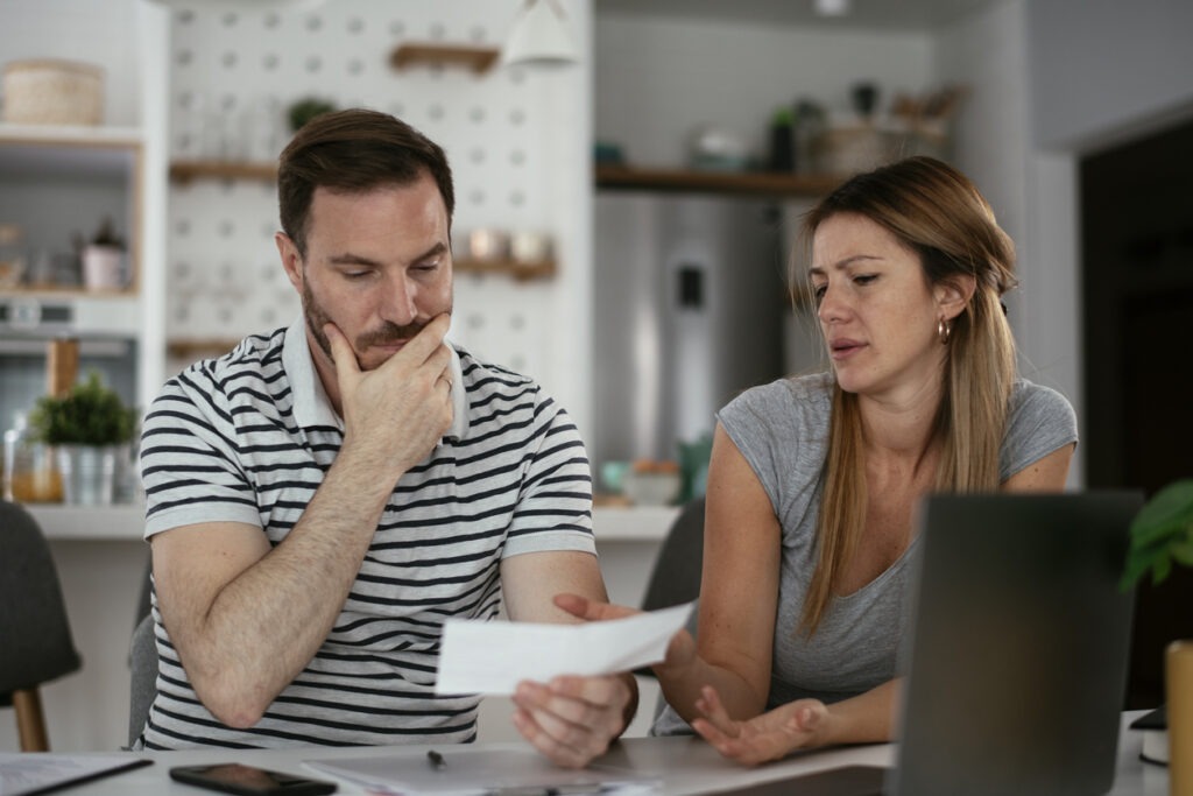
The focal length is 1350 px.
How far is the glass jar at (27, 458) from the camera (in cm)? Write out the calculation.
Edges: (22, 414), (22, 503)
True size ≈ 18.4 cm
Size in the image = 503 - 414 = 89 px
Distance from the camera = focal length · true size / size in the image = 1350 · 18.4 / 89 = 279.1 cm
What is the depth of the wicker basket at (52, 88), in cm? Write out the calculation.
Edges: (0, 91), (105, 93)
True size ≈ 35.8 cm
Size in the image = √((105 - 0)² + (93 - 91)²) = 105 px
Distance from the camera = focal length · true size / size in the image = 1350 · 35.8 / 105 = 460.3 cm
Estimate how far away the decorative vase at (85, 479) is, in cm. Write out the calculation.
Edges: (56, 452), (121, 452)
True size ≈ 13.1 cm
Size in the image = 121 - 56 = 65 px
Distance from the camera = focal length · true size / size in the image = 1350 · 13.1 / 65 = 272.1 cm
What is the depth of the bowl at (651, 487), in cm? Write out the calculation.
Edges: (623, 486), (679, 487)
True size ≈ 13.2 cm
Size in the image = √((679 - 623)² + (487 - 486)²) = 56 px
Distance from the camera = focal length · true size / size in the image = 1350 · 13.2 / 56 = 318.2 cm
